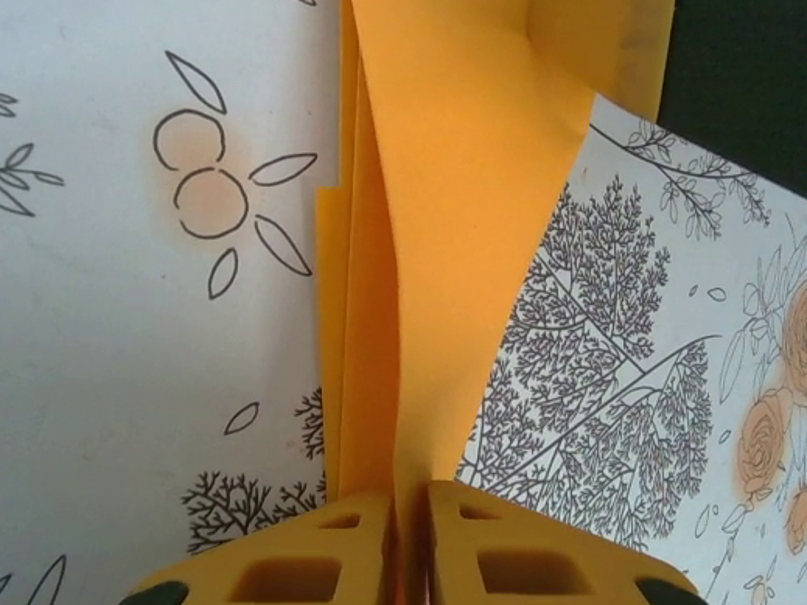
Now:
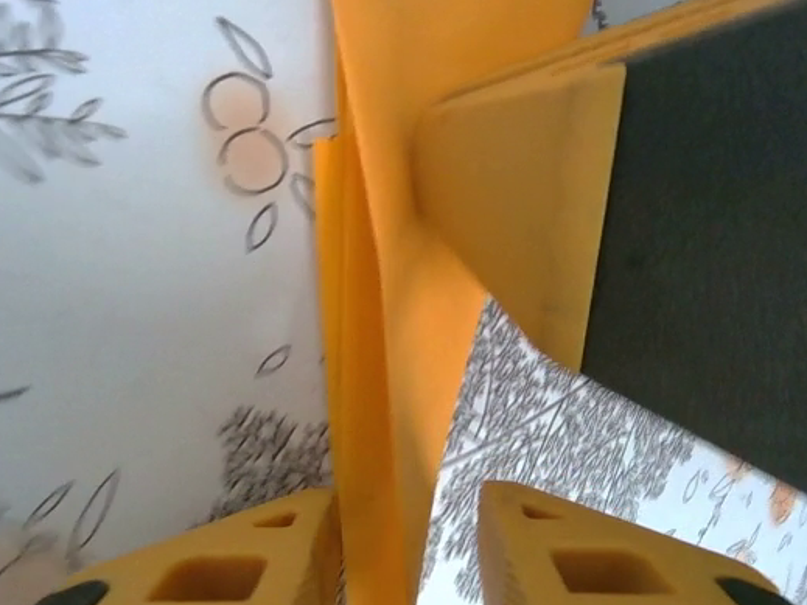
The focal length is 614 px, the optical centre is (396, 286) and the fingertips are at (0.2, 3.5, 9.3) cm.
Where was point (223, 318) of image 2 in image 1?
[182, 375]
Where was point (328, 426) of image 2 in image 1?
[306, 486]
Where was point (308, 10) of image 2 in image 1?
[266, 40]
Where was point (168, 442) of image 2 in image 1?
[123, 518]
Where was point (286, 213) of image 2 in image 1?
[250, 258]
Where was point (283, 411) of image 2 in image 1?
[254, 475]
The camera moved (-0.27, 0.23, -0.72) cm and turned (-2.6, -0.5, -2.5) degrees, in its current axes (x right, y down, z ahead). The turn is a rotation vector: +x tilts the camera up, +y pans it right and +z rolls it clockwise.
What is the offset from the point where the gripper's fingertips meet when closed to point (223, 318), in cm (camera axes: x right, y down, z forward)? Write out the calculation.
In image 1: (182, 375)
Lens distortion: small
With the camera's turn undone = (182, 375) rotated by (2.6, 0.5, 2.5) degrees = (186, 337)
Shift in x = 186 - 223 = -37 px
Pixels from centre = 186 - 396 = -210 px
Depth = (focal length · move right - pixels from centre · move ahead) / shift = (614 · (-0.27) - (-210) · (-0.72)) / (-37) = (-165.78 - 151.2) / (-37) = -316.98 / (-37) = 8.6 cm
Right of the camera = (x - centre x) · depth / focal length = (223 - 396) · 8.6 / 614 = -2.4 cm
Down from the camera = (y - centre y) · depth / focal length = (318 - 286) · 8.6 / 614 = 0.4 cm
Offset = (right, down, depth) - fingertips = (-2.4, 0.4, 8.6) - (0.2, 3.5, 9.3) = (-2.6, -3.1, -0.7) cm
Between the fingers? no
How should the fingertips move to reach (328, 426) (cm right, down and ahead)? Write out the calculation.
In image 1: (306, 486)
Lens distortion: small
With the camera's turn undone = (306, 486) rotated by (2.6, 0.5, 2.5) degrees = (305, 451)
Shift in y = 451 - 426 = 25 px
Pixels from centre = 451 - 286 = 165 px
Depth = (focal length · move down - pixels from centre · move ahead) / shift = (614 · 0.23 - 165 · (-0.72)) / 25 = (141.22 - (-118.8)) / 25 = 260.02 / 25 = 10.4 cm
Right of the camera = (x - centre x) · depth / focal length = (328 - 396) · 10.4 / 614 = -1.2 cm
Down from the camera = (y - centre y) · depth / focal length = (426 - 286) · 10.4 / 614 = 2.4 cm
Offset = (right, down, depth) - fingertips = (-1.2, 2.4, 10.4) - (0.2, 3.5, 9.3) = (-1.4, -1.1, 1.1) cm
Between the fingers? maybe
